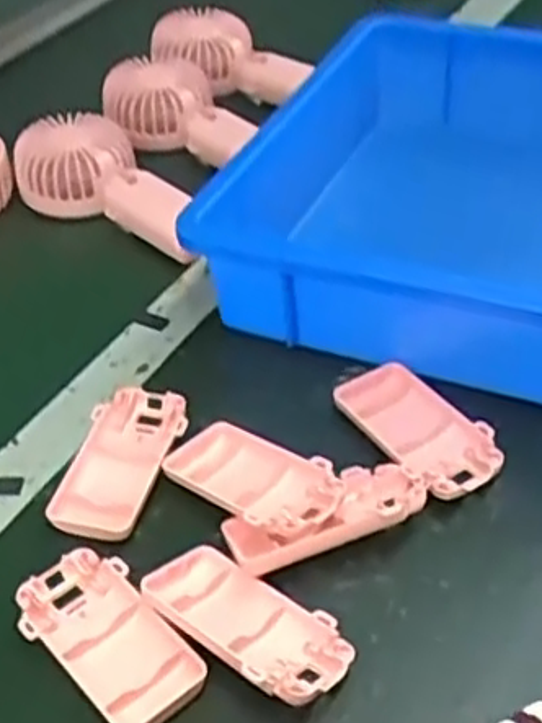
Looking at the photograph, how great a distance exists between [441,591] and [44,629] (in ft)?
0.591

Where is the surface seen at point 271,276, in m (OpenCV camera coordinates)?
(0.001, -0.045, 0.508)

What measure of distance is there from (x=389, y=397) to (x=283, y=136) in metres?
0.354

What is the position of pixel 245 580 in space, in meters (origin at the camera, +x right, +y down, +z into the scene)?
(-0.012, 0.101, 0.430)

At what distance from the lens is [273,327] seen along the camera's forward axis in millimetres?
548

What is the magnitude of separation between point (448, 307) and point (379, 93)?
1.094ft

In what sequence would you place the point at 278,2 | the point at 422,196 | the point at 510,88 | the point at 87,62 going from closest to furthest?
the point at 510,88, the point at 422,196, the point at 87,62, the point at 278,2

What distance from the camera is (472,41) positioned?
69.1cm

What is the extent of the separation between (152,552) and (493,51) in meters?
0.442

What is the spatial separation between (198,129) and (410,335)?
0.319 metres

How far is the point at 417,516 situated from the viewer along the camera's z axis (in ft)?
1.473

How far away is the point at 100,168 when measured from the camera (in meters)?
0.684

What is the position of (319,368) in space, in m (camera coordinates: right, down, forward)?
(0.028, 0.004, 0.542)

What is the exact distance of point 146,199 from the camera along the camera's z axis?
66.6 cm

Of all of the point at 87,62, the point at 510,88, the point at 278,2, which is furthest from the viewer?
the point at 278,2

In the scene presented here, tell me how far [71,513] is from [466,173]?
0.447 metres

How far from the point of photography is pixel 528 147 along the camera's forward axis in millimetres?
715

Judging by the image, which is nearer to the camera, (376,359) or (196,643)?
(196,643)

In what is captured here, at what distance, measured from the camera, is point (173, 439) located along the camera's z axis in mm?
494

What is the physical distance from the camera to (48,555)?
0.458 metres

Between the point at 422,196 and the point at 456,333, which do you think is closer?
the point at 456,333

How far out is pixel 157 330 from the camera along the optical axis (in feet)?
1.899

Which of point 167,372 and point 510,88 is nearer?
point 167,372
